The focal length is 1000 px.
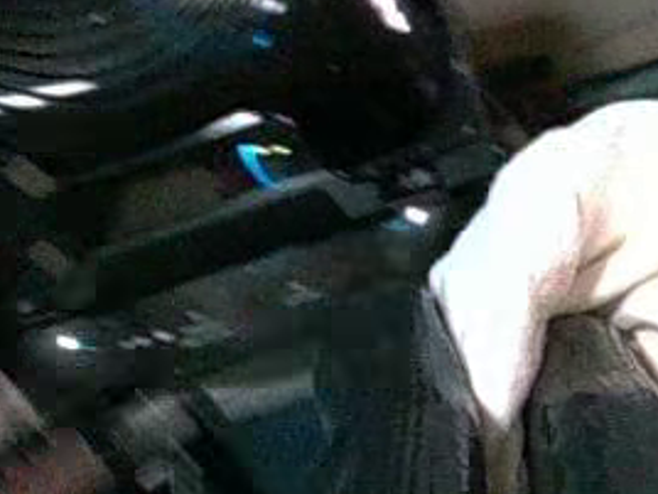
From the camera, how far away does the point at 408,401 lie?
73mm

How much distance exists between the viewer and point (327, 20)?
0.723m

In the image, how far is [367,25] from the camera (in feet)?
2.377

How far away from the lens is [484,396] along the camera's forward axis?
76mm

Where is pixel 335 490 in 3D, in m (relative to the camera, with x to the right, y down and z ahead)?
(0.000, 0.016, 0.066)

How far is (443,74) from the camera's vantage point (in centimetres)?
73.6

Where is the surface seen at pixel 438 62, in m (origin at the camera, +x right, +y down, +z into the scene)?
(0.081, -0.136, 0.732)

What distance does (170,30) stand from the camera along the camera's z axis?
732mm

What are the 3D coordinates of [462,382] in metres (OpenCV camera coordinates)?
(0.010, 0.011, 0.077)

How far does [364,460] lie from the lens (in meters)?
0.068

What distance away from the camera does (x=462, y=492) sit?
0.211 feet

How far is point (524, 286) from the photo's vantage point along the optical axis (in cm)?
8.3
